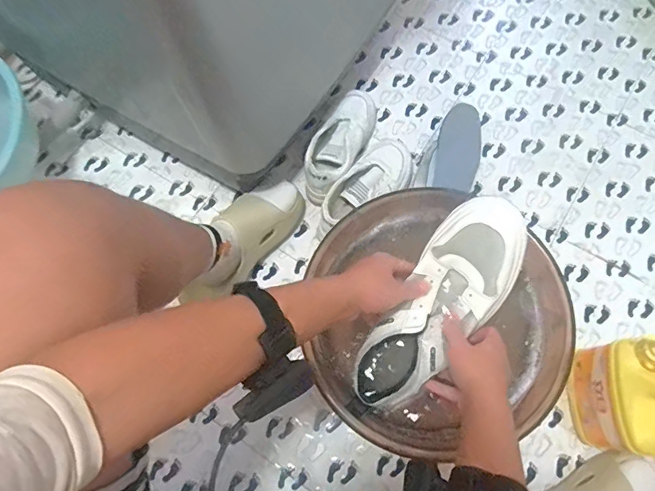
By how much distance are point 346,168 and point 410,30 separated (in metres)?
0.41

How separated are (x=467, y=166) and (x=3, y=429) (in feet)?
2.62

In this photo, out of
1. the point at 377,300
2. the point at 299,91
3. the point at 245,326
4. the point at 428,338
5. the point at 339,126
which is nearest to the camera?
the point at 245,326

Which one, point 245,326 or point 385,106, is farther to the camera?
point 385,106

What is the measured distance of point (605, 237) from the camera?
2.602 ft

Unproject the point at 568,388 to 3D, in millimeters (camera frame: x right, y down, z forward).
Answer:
(381, 225, 688)

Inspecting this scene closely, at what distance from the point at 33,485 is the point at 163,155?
760mm

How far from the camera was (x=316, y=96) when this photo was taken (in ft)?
2.52

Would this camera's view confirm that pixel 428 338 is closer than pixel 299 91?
Yes

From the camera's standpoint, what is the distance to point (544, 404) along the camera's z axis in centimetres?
50.3

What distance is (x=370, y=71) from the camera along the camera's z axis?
944 mm

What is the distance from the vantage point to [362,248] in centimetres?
62.0

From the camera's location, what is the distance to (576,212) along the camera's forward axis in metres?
0.82

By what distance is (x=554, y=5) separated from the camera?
3.162 feet

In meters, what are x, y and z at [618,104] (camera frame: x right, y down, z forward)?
(0.589, -0.286, 0.878)

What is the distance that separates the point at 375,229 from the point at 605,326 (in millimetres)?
456

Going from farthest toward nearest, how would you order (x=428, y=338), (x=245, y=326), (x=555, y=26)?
(x=555, y=26) > (x=428, y=338) > (x=245, y=326)

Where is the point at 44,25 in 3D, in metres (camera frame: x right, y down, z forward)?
(-0.589, -0.460, 0.975)

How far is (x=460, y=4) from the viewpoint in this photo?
99.0 centimetres

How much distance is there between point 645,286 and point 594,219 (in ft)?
0.47

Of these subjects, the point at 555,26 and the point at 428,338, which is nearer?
the point at 428,338

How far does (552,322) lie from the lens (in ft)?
1.78

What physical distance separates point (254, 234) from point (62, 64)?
2.174 feet
